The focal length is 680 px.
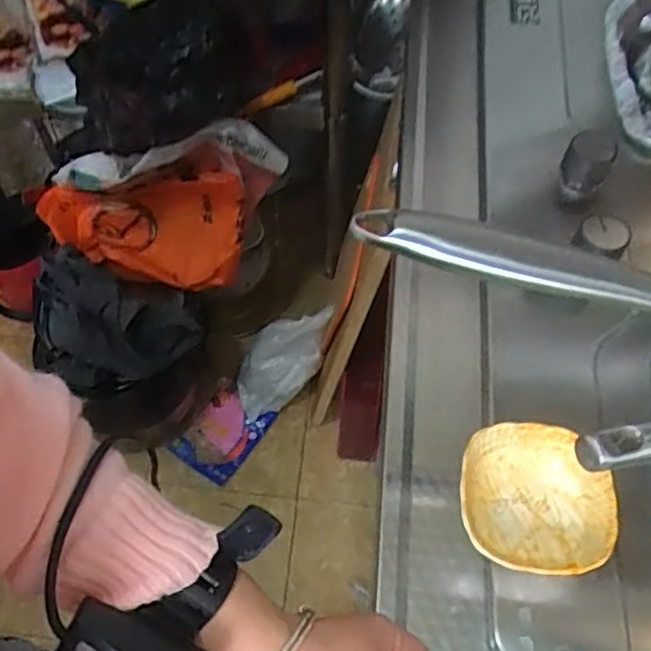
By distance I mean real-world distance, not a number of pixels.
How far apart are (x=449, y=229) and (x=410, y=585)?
0.232 metres

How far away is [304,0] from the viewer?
1036mm

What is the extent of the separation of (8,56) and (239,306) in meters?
0.608

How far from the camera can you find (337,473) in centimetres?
127.0

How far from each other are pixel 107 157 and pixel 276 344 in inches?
17.78

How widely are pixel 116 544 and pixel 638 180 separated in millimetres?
550

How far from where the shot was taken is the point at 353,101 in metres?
1.150

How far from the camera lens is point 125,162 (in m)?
1.015

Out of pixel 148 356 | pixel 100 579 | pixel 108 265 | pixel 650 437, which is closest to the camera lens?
pixel 650 437

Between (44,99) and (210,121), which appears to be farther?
(44,99)

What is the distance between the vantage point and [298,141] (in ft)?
4.281

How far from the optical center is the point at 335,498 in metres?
1.252

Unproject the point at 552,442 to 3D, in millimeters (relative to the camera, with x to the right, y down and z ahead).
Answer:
(149, 78, 453)

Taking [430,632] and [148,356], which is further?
[148,356]

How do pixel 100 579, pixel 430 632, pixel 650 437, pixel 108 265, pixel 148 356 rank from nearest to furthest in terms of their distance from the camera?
pixel 650 437 < pixel 100 579 < pixel 430 632 < pixel 148 356 < pixel 108 265

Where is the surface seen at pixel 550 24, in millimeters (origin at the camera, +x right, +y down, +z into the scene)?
(234, -315, 745)

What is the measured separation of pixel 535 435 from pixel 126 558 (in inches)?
10.70

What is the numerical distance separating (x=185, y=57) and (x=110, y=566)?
81.1 cm

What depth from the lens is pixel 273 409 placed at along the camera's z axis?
1.333 meters

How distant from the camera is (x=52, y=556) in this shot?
12.21 inches

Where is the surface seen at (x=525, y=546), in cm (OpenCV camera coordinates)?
(12.5, 13.9, 42.7)

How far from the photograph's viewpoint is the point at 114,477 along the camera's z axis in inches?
13.10

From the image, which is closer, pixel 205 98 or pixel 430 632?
pixel 430 632
